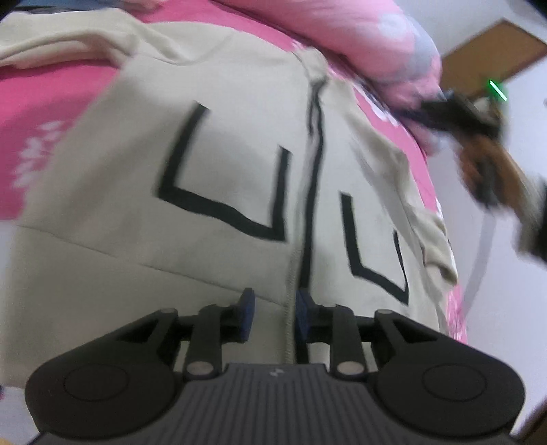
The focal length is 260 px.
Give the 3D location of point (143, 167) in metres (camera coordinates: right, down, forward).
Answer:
(-0.096, -0.050, 0.167)

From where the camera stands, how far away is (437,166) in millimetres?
1299

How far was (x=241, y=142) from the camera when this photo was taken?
0.777 feet

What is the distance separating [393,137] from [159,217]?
64.7 centimetres

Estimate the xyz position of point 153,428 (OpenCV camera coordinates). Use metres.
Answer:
(-0.025, 0.040, 0.037)

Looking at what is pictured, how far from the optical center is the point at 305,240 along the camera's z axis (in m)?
0.23

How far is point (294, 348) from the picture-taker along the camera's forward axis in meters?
0.18

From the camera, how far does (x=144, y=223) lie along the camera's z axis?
15.3cm

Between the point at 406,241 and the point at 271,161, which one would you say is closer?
the point at 271,161

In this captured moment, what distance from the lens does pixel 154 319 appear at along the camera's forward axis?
8.6 centimetres

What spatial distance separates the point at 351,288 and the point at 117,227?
8.33 inches

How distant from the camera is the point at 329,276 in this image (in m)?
0.23

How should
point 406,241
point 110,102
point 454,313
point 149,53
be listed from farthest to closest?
point 454,313 > point 406,241 > point 149,53 > point 110,102

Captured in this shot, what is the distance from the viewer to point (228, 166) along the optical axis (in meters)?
0.22

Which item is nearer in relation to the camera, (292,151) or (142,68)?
(142,68)

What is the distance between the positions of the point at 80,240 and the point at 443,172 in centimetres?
165.3

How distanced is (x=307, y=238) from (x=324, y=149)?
15.3 centimetres

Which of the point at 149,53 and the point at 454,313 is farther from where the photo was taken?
the point at 454,313

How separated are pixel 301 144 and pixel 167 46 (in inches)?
8.23

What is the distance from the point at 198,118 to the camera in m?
0.21

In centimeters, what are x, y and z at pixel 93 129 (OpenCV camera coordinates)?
(-13.9, -8.2, 14.8)

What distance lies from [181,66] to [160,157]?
13.6 centimetres

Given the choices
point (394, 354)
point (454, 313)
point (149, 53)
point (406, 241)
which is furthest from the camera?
point (454, 313)
